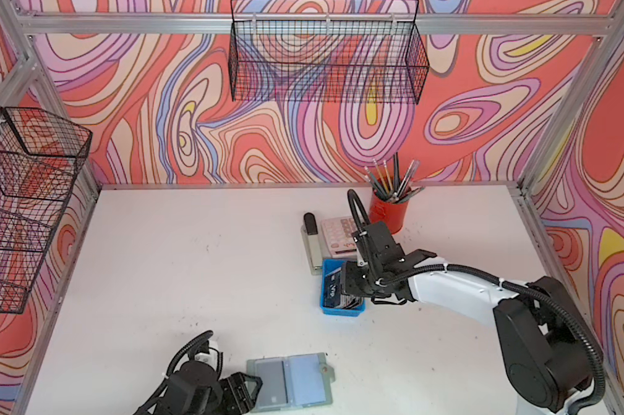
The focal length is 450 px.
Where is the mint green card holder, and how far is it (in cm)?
(294, 381), 88.5 cm
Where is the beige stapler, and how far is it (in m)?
(310, 222), 1.093 m
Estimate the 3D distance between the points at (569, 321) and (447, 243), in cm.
60.4
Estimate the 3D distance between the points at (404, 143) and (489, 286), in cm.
67.9
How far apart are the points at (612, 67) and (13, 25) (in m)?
1.241
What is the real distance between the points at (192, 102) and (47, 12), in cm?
33.5
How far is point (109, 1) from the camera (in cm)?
91.0
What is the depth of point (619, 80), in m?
0.951
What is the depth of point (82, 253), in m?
1.111
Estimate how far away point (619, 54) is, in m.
0.949
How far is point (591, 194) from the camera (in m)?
1.020
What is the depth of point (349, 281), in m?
0.879
